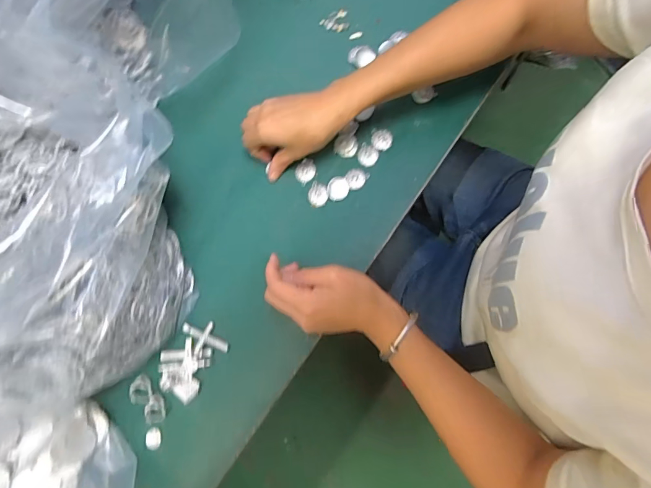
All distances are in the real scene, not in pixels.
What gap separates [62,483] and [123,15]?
53.7 centimetres

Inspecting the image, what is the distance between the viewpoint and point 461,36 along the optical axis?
14.33 inches

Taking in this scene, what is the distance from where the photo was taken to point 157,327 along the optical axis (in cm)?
39.4

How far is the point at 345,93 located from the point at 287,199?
13.6 cm

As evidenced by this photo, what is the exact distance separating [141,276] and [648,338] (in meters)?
0.383

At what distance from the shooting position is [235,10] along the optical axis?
0.510 meters

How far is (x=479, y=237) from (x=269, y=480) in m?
0.876

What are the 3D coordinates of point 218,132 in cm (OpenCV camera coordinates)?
(-12.9, -13.6, 48.3)

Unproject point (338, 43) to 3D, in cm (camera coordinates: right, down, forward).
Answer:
(1.7, -25.5, 50.0)

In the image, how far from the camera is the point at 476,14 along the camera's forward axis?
1.177 feet

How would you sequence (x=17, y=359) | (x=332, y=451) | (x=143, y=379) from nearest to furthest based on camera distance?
(x=17, y=359), (x=143, y=379), (x=332, y=451)

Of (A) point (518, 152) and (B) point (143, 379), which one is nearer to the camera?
(B) point (143, 379)

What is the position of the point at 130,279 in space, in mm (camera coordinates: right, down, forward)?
(-177, 32, 362)

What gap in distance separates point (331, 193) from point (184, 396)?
26.3 cm

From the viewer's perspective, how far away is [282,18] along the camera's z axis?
507 mm

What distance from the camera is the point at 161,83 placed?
494 mm

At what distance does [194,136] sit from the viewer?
47.8cm

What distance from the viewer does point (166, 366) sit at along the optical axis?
1.336 ft

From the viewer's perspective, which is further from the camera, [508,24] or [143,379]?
[143,379]

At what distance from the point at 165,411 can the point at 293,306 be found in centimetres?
17.8

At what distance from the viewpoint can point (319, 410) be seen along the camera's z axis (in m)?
1.058

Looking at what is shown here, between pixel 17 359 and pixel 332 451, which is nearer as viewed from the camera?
pixel 17 359

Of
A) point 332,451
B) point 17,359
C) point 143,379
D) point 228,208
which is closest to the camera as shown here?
point 17,359
